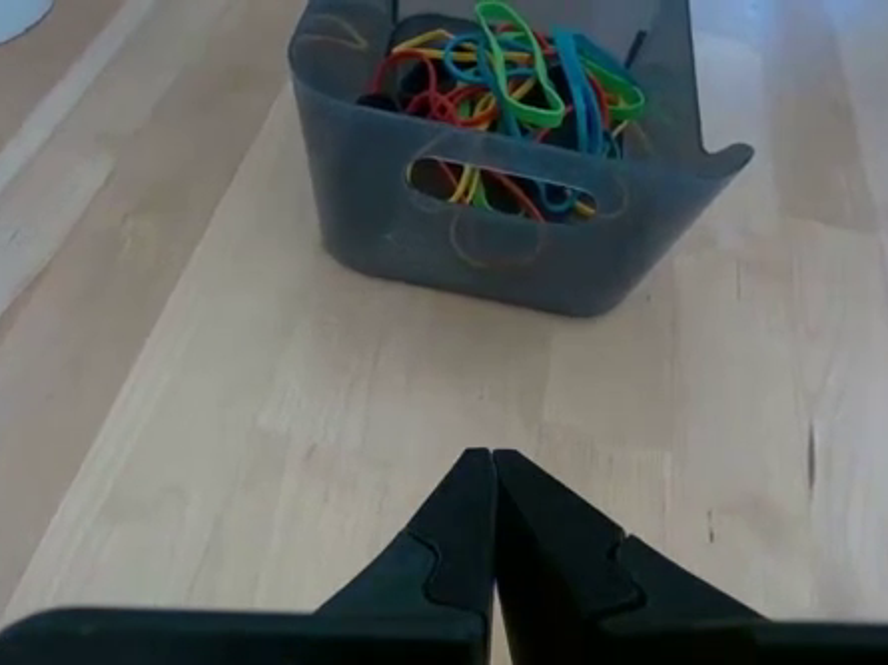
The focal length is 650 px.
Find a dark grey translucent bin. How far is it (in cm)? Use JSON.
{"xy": [557, 268], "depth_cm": 22.2}
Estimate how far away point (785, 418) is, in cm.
23.5
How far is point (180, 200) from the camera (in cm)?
25.7
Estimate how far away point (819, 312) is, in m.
0.263
